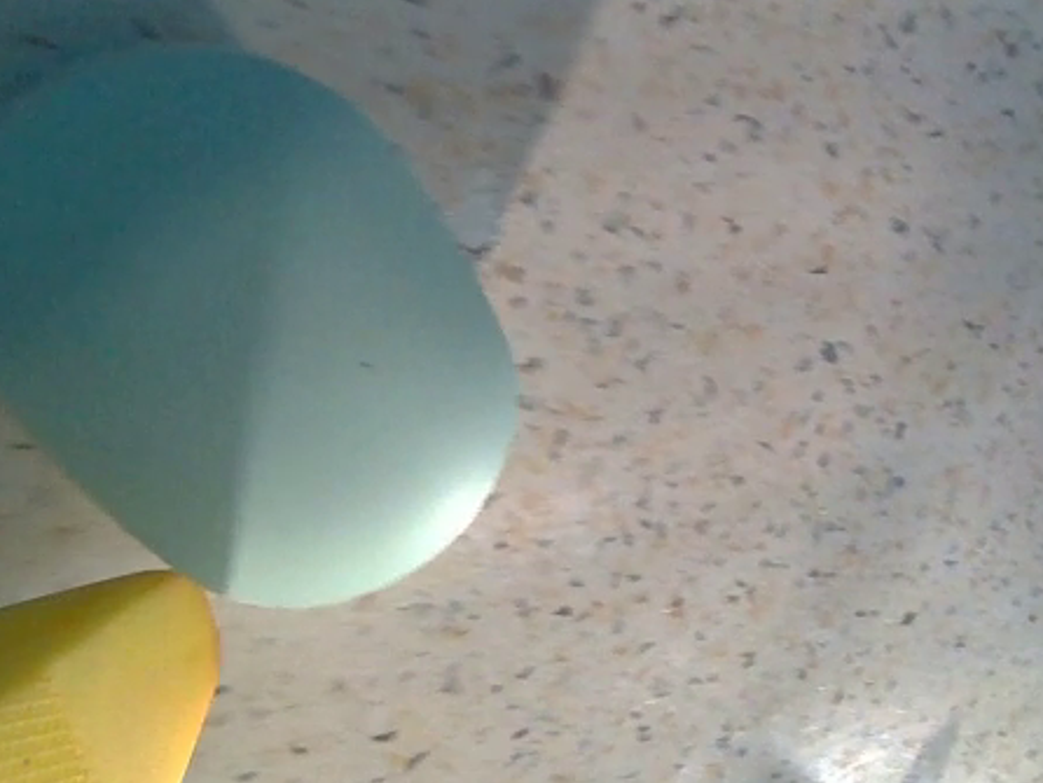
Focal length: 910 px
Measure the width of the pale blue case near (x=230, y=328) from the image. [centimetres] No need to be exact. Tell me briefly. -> The width across the pale blue case near (x=230, y=328) works out to 4 centimetres.
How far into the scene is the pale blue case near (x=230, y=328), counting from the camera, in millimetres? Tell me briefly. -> The camera is separated from the pale blue case near (x=230, y=328) by 80 millimetres.
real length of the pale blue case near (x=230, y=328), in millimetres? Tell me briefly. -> The longest measurement of the pale blue case near (x=230, y=328) is around 55 millimetres.
